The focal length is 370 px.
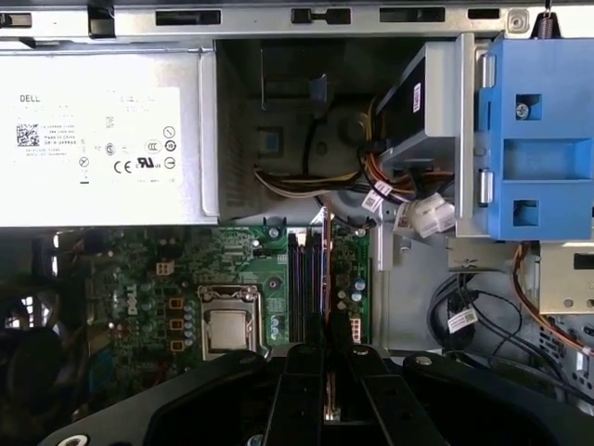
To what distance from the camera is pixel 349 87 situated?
27.4cm

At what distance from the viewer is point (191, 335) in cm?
31.0

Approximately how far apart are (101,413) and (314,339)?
2.86 inches

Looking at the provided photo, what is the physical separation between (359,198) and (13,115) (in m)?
0.239

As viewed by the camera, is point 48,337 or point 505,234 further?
point 48,337

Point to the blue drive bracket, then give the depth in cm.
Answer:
[538, 139], 15.0 cm

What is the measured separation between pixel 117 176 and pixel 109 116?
27mm

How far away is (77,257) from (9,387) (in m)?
0.101

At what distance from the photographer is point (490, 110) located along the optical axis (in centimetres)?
15.7

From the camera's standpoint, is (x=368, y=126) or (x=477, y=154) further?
(x=368, y=126)

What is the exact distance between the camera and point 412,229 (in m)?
0.199

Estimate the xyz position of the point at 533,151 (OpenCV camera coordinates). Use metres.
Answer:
(0.101, -0.032, 0.155)

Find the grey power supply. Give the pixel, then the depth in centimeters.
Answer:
(103, 139), 16.4 centimeters

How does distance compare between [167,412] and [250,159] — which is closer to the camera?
[167,412]

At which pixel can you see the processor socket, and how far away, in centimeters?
(229, 327), 30.9 centimeters

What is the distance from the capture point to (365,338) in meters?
0.315

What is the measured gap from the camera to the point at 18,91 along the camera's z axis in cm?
16.3

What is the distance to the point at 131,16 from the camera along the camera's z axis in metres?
0.150

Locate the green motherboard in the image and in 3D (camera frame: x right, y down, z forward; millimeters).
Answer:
(140, 280), at (-134, 45, 312)

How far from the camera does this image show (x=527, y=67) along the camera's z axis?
0.148m

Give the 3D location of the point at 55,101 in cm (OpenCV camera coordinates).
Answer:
(-10.9, -5.6, 16.3)
